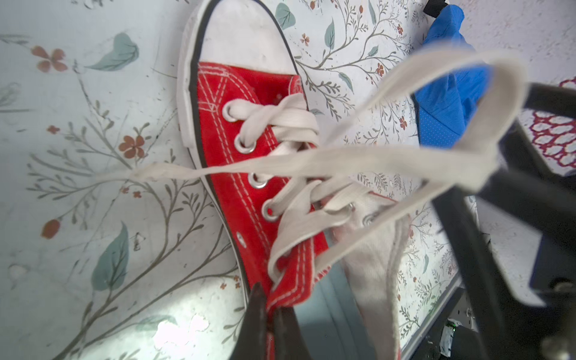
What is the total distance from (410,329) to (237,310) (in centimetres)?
25.9

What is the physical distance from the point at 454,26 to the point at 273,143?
0.33 meters

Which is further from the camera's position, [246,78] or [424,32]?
[424,32]

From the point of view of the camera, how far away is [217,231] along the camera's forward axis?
12.7cm

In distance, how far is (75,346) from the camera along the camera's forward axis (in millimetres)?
93

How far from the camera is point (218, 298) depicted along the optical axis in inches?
4.96

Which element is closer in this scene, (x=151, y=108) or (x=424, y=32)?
(x=151, y=108)

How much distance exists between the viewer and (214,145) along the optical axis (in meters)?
0.10

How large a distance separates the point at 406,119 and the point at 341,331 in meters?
0.30

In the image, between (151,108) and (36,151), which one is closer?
(36,151)

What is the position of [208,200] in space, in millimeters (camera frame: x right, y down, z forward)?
(-41, 13, 126)

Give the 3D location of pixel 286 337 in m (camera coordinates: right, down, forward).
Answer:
(0.004, 0.046, 0.061)

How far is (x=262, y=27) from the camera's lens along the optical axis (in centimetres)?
13.6

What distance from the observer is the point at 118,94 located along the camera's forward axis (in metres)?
0.11

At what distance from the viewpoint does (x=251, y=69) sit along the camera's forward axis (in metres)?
0.12

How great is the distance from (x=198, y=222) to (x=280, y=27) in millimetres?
161

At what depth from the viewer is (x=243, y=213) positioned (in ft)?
0.29

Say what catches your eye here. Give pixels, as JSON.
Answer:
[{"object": "shoe", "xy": [249, 156]}, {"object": "white laces", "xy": [280, 121]}]
